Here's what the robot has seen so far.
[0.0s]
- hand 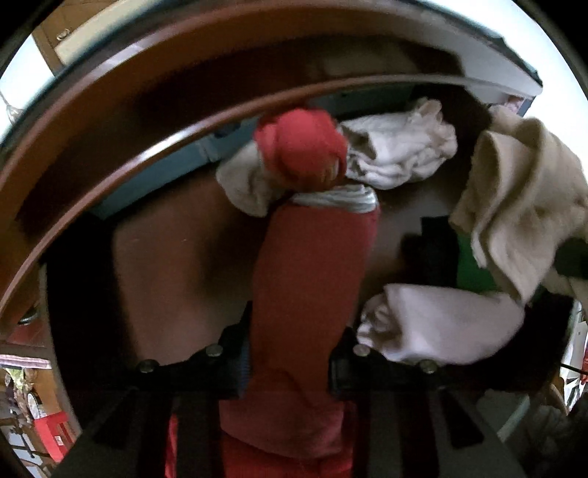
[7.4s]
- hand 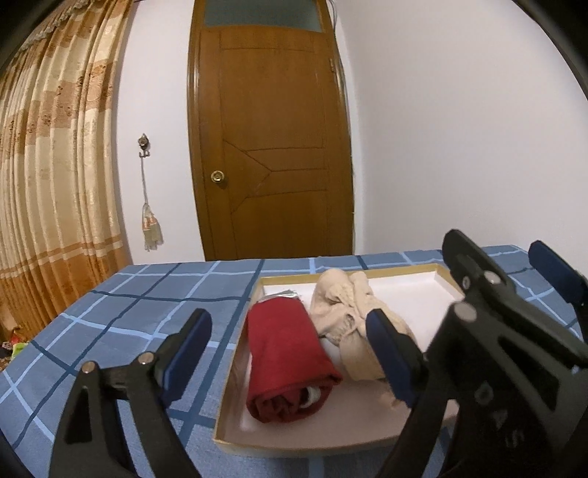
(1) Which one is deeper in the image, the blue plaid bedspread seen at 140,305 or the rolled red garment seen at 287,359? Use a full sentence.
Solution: Checking the rolled red garment seen at 287,359 against the blue plaid bedspread seen at 140,305, the farther from the camera turns out to be the blue plaid bedspread.
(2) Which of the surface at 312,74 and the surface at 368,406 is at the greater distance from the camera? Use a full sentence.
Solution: Of the surface at 312,74 and the surface at 368,406, the one with the larger depth is the surface at 312,74.
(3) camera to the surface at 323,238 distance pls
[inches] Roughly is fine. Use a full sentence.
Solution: The camera is separated from the surface at 323,238 by 52 inches.
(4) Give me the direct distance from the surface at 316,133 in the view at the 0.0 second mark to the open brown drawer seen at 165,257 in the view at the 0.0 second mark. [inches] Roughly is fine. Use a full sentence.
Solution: The estimated distance from the open brown drawer seen at 165,257 in the view at the 0.0 second mark to the surface at 316,133 in the view at the 0.0 second mark is 6 inches.
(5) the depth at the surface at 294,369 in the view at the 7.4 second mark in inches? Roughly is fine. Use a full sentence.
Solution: From the lens, the surface at 294,369 in the view at the 7.4 second mark is about 6 inches away.
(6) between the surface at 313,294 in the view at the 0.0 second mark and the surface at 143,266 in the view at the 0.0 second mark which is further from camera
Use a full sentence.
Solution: Depth comparison of the surface at 313,294 in the view at the 0.0 second mark and the surface at 143,266 in the view at the 0.0 second mark: the farther is the surface at 143,266 in the view at the 0.0 second mark.
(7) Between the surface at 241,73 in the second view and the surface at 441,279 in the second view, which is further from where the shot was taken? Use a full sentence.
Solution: Seen from the camera, of the surface at 441,279 in the second view and the surface at 241,73 in the second view the further one is the surface at 241,73 in the second view.
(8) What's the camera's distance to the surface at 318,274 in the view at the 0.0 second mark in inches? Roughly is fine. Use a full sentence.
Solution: In camera coordinates, the surface at 318,274 in the view at the 0.0 second mark has a depth of 4 inches.
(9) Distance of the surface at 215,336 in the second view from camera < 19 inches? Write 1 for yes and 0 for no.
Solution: 1
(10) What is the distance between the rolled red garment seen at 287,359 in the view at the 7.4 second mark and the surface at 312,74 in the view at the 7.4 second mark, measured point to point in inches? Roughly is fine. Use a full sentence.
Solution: From the rolled red garment seen at 287,359 in the view at the 7.4 second mark to the surface at 312,74 in the view at the 7.4 second mark it is 54 inches.
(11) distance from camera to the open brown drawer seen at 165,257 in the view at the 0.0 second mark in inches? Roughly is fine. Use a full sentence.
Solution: The open brown drawer seen at 165,257 in the view at the 0.0 second mark has a depth from the camera of 7 inches.
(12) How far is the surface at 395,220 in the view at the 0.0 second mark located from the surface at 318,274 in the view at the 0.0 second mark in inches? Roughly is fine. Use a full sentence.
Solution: The surface at 318,274 in the view at the 0.0 second mark lies at a distance from the surface at 395,220 in the view at the 0.0 second mark of about 4 inches.
